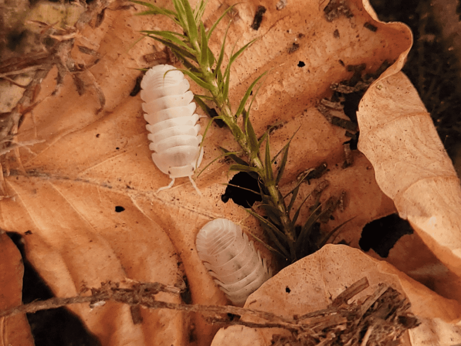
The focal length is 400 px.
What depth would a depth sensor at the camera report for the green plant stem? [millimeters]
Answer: Approx. 48 millimetres
